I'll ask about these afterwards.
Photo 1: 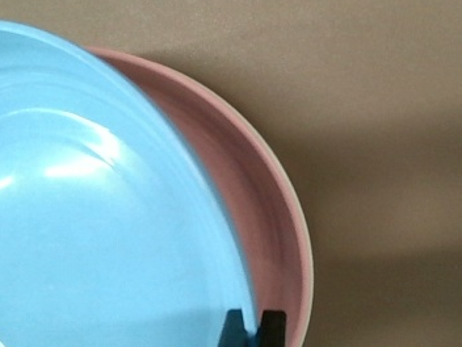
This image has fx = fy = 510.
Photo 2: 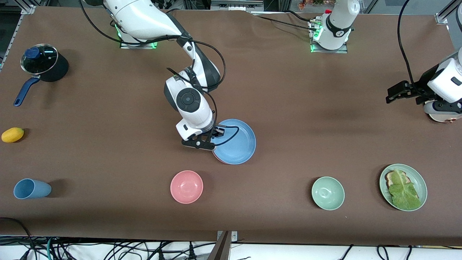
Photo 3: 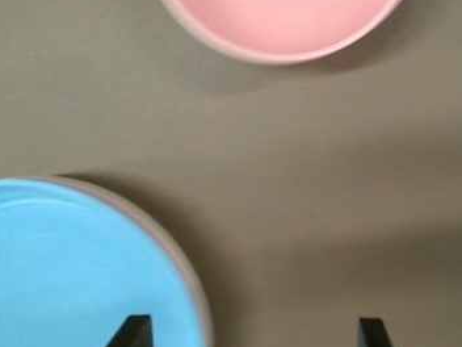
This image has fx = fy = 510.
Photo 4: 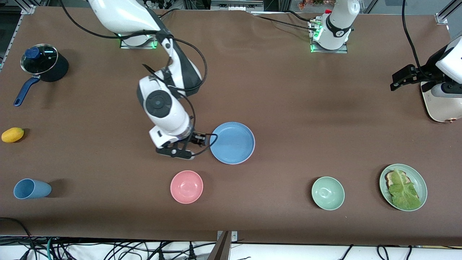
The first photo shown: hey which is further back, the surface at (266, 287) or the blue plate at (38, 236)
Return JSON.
{"answer": "surface at (266, 287)"}
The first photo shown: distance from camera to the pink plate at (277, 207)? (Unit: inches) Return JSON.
{"answer_in": 8.9}
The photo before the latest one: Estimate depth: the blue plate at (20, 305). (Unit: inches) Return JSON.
{"answer_in": 13.6}
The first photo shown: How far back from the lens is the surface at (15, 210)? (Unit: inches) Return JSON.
{"answer_in": 6.9}
